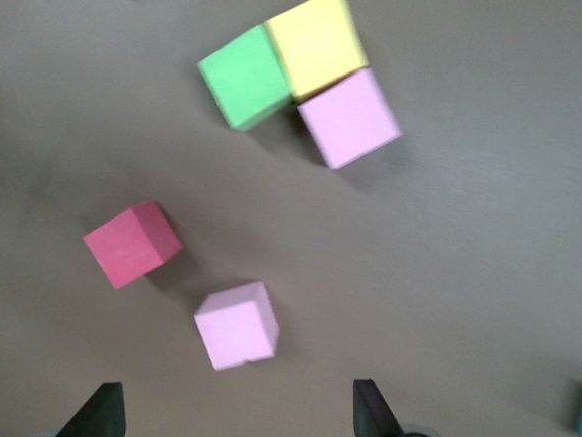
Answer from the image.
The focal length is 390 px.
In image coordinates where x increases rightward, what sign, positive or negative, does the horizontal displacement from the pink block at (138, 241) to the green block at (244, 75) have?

Positive

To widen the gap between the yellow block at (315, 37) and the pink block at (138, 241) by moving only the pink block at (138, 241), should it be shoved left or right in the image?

Left

